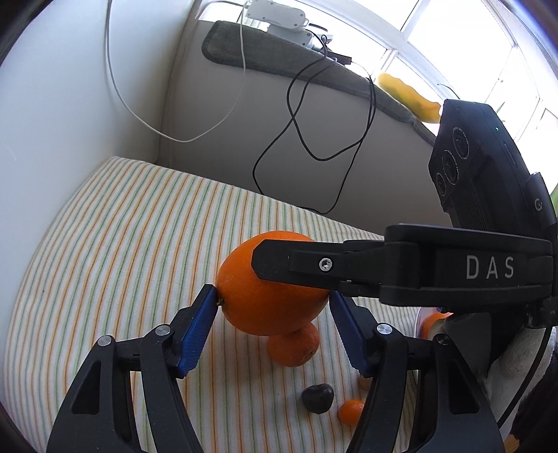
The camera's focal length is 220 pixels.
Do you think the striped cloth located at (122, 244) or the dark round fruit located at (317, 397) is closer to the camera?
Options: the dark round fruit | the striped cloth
the dark round fruit

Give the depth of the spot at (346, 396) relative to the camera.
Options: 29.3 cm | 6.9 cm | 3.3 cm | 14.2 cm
14.2 cm

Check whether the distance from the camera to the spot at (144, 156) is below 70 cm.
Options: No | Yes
Yes

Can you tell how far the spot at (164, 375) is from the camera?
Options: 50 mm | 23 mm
50 mm

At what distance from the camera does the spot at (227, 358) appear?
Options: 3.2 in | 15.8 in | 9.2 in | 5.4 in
5.4 in

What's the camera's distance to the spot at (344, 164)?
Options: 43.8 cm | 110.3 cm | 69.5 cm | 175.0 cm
43.8 cm

